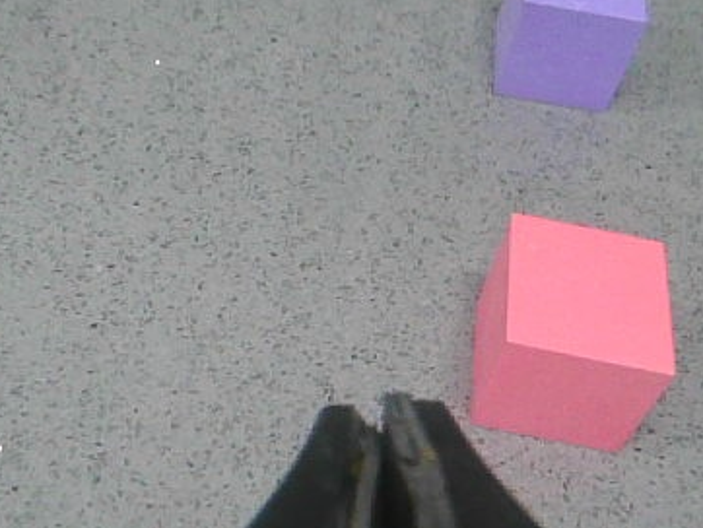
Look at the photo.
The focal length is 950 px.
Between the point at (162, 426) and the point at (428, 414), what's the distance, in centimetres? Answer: ~25.8 centimetres
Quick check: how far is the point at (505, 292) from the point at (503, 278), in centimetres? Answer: ~0.7 centimetres
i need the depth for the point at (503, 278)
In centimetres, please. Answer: ~35.0 centimetres
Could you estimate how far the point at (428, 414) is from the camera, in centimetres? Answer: ~11.5 centimetres
